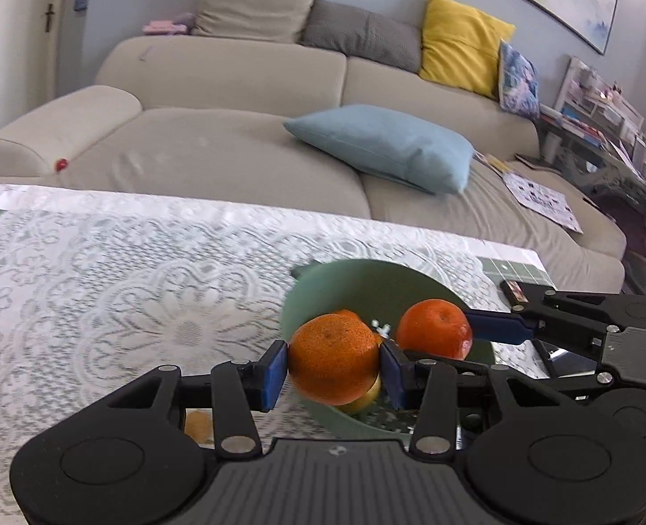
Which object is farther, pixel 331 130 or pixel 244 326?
pixel 331 130

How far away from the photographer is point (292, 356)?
142mm

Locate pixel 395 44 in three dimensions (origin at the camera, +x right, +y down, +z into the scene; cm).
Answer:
(27.7, -87.1, 109.1)

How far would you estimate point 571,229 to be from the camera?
862 millimetres

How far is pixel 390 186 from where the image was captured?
749 mm

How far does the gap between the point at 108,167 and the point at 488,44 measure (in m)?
1.464

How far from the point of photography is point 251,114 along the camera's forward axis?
3.214 ft

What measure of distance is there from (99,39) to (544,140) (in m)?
2.217

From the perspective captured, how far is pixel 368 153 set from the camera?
2.391 feet

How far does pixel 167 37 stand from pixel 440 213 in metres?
1.200

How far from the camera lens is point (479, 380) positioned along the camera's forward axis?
0.293 ft

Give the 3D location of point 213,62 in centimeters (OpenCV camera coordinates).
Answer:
(-41.1, -73.5, 101.3)

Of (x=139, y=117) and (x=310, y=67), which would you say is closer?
(x=139, y=117)

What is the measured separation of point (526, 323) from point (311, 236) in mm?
384

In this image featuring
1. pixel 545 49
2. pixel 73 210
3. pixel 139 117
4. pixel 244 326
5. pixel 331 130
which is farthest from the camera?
pixel 545 49

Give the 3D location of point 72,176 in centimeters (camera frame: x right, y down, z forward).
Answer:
(-54.3, -18.8, 54.6)

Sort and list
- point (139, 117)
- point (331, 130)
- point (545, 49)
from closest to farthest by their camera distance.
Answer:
point (331, 130) < point (139, 117) < point (545, 49)

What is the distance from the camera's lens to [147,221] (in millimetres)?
460

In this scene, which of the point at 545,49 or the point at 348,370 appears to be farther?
the point at 545,49

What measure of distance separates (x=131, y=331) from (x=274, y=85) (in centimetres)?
105.2

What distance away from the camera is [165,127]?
782mm

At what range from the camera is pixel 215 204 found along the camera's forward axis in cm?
53.4

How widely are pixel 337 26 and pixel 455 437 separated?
1371 mm
